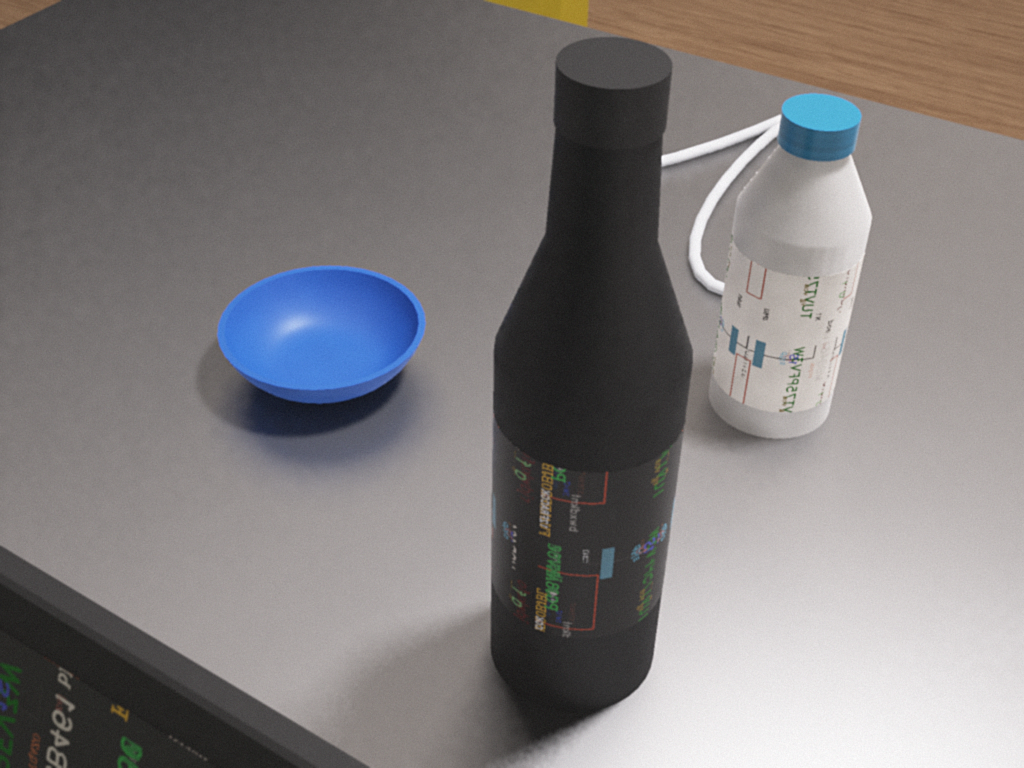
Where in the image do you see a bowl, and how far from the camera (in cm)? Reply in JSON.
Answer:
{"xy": [321, 332], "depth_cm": 62.4}

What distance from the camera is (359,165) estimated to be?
751 millimetres

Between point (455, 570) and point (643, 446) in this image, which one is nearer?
point (643, 446)

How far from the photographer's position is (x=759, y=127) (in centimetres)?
78.3

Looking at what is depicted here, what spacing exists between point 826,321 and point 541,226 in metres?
0.208

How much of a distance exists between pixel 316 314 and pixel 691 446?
0.618ft

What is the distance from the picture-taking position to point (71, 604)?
22.1cm

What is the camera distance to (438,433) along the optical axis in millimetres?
576

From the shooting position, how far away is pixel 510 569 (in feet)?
1.424

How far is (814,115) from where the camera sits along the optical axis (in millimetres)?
505

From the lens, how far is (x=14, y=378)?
0.600 meters

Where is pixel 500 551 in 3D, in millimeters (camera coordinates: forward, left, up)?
(436, 4, -55)

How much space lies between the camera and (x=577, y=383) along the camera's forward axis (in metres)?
0.374

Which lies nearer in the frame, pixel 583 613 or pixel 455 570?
pixel 583 613

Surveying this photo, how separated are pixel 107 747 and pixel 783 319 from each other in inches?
14.79

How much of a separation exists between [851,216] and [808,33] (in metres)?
2.019

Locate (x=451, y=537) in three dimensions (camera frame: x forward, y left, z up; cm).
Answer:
(52.8, 2.4, -6.1)
